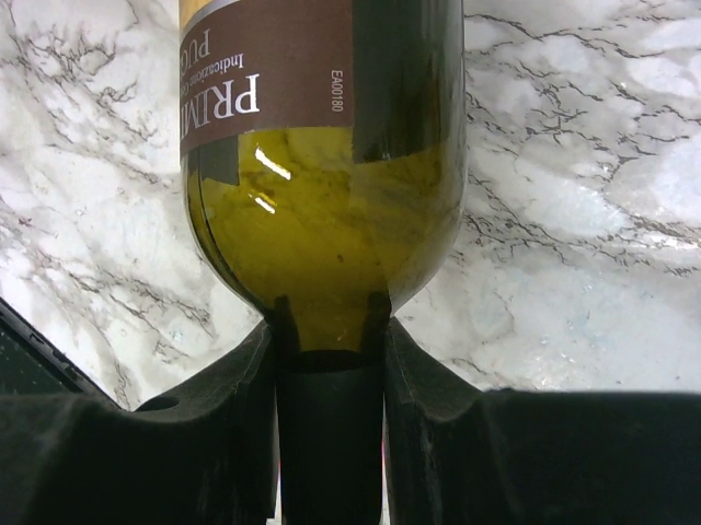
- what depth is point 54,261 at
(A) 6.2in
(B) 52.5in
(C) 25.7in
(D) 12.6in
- D
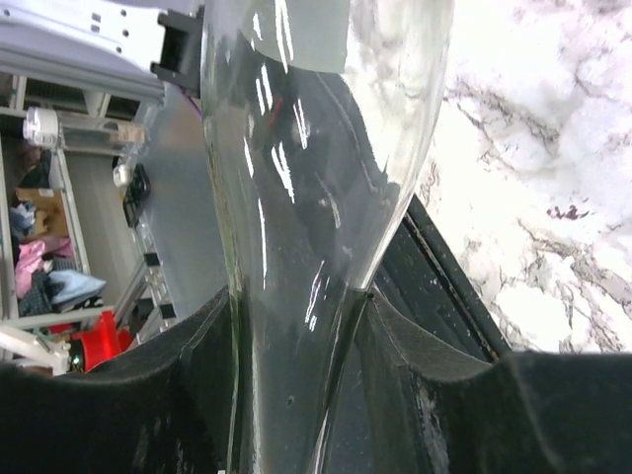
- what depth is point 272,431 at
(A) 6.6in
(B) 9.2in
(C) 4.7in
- C
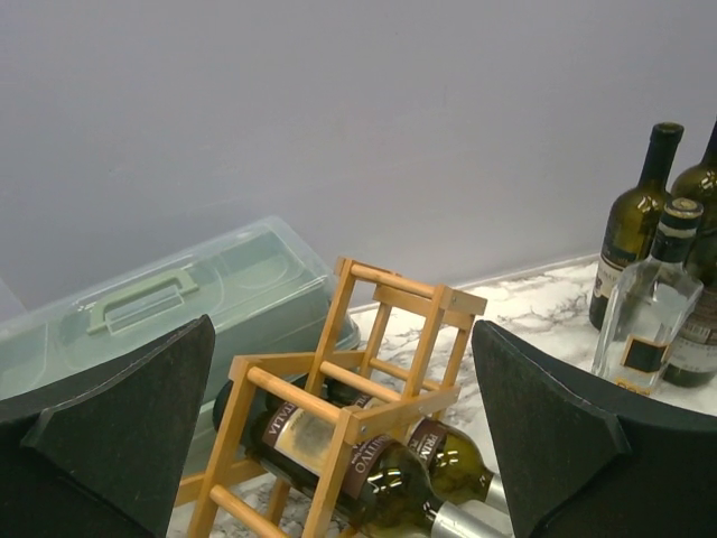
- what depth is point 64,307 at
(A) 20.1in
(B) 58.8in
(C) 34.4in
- A
